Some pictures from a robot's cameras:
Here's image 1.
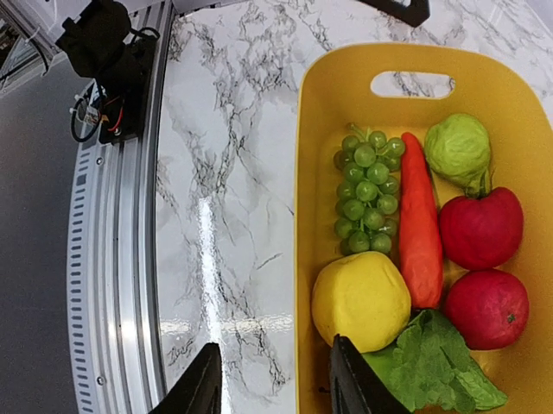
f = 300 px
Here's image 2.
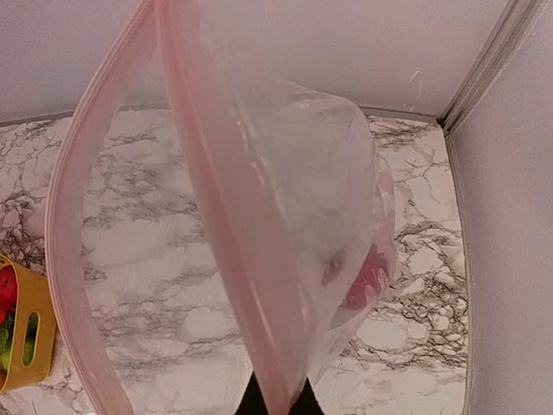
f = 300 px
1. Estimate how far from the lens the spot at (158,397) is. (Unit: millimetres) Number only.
338
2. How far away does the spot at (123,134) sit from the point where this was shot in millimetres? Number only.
506
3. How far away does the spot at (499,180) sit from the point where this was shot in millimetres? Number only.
366
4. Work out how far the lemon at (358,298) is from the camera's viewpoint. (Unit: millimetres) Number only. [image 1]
181
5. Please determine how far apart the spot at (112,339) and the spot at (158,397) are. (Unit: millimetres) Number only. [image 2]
107
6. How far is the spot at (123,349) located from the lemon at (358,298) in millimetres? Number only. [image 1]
256
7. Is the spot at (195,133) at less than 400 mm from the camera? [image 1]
Yes.
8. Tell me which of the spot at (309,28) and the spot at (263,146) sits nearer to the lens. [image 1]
spot at (263,146)
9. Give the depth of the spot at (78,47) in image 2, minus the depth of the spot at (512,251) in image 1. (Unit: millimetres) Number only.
215
